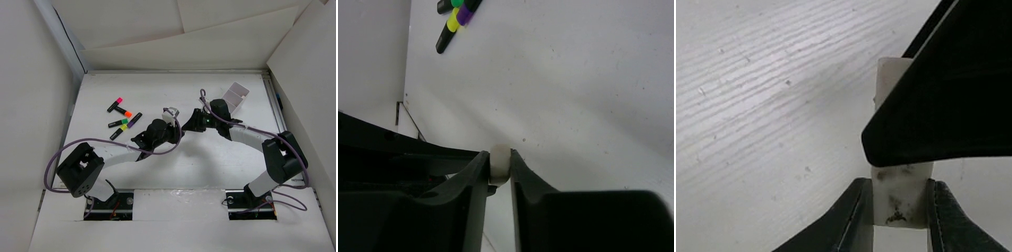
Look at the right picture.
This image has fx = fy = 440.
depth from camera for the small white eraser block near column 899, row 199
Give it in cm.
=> 12.1
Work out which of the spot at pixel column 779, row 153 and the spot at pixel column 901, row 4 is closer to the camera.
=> spot at pixel column 779, row 153
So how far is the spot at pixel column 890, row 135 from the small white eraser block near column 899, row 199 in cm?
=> 2.1
